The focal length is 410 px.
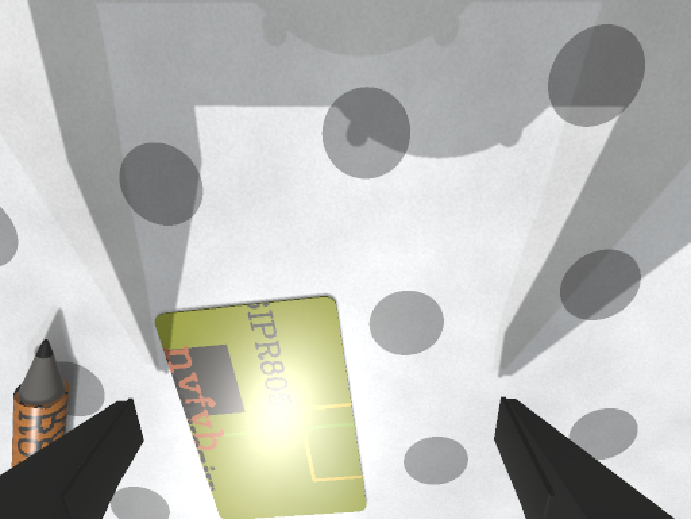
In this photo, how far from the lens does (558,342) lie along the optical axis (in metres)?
0.12

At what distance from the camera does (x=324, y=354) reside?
0.12 m

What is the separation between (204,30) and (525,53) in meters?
0.07

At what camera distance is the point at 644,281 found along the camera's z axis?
113 mm

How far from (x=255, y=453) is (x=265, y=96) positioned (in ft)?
0.37

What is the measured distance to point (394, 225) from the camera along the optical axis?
0.11 metres

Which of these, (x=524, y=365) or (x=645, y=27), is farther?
(x=524, y=365)

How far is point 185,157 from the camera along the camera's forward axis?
10.3cm

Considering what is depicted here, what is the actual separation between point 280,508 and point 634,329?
131 millimetres

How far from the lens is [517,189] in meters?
0.10

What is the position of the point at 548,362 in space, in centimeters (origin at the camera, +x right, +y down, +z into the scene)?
(6.1, 3.1, 12.3)

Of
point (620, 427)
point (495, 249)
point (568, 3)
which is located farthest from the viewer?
point (620, 427)

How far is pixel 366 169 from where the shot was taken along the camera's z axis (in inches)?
4.07

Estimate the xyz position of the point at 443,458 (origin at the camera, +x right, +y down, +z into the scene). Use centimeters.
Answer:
(3.3, 6.7, 13.8)

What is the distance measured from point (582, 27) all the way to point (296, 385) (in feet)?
0.39

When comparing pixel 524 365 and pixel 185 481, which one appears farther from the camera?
pixel 185 481

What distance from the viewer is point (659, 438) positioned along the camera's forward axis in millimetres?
133
